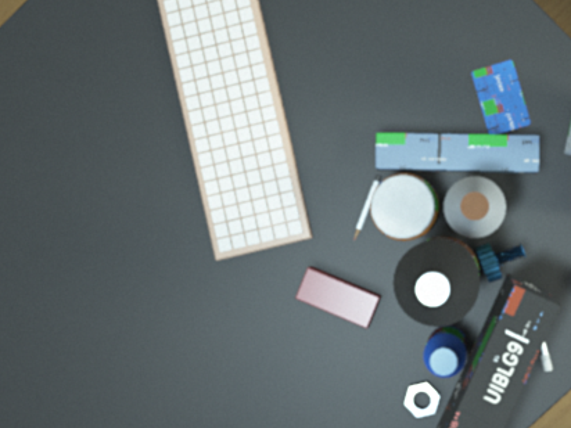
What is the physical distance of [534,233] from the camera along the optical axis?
107.9 cm

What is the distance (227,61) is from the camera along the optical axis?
3.767 ft

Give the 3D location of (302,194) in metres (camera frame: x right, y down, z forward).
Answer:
(0.023, -0.025, 1.137)

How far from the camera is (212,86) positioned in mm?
1152

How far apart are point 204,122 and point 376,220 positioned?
28.2 cm

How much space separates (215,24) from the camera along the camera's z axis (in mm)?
1152

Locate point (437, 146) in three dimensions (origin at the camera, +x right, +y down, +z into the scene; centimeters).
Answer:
(18.7, -8.4, 106.6)

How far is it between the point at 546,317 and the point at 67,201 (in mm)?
662

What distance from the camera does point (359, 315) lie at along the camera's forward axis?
43.13 inches

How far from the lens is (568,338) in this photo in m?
1.069

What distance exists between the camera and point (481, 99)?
1.094 meters

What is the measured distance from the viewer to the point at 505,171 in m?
1.049

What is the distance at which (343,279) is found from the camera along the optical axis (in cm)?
112.9

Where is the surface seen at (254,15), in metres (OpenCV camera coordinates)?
(-0.040, -0.258, 1.144)
